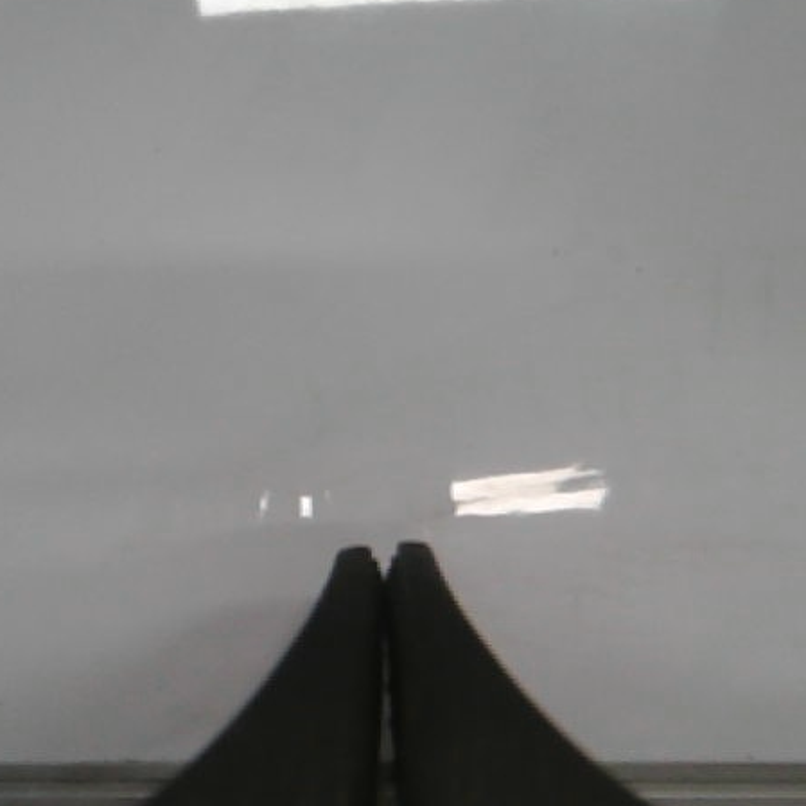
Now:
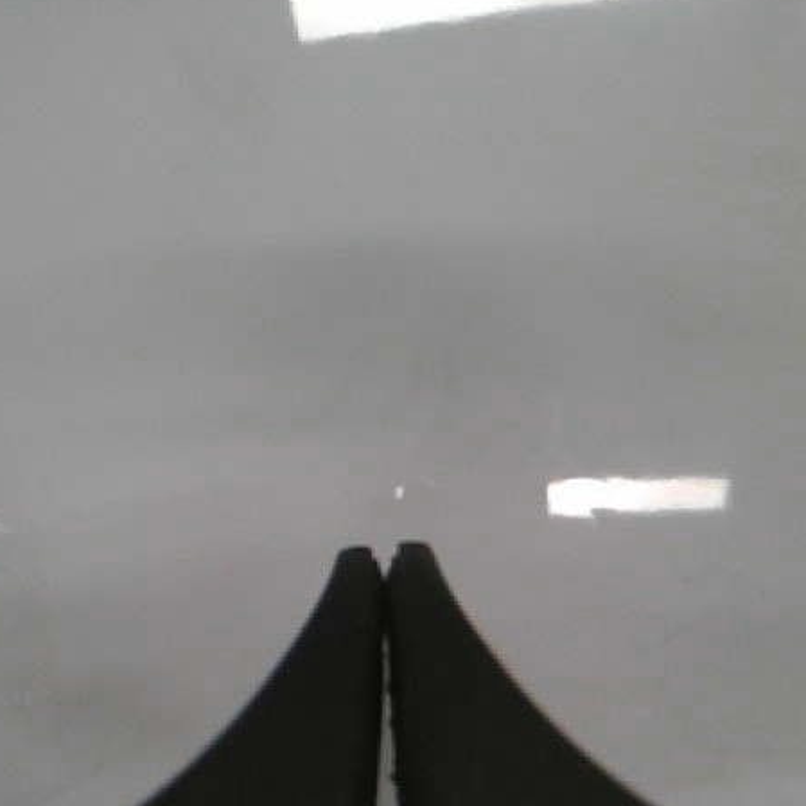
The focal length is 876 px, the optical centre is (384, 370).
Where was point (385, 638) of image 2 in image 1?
on the gripper
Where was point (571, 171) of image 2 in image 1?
out of view
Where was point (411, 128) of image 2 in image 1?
out of view
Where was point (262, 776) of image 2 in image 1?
on the gripper
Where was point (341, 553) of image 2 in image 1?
on the gripper
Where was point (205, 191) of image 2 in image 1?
out of view
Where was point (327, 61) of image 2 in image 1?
out of view
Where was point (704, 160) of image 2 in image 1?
out of view
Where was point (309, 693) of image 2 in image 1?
on the gripper
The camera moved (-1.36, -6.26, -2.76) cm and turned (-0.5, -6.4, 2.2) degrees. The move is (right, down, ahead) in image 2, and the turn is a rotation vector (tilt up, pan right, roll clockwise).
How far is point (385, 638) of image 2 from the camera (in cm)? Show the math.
Same point in image 1: it moves with the camera, so can't triangulate
Depth by eye ≈ 9.0 cm
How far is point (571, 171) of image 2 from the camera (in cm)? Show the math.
Same point in image 1: out of view, so can't triangulate
Depth by eye ≈ 18.0 cm
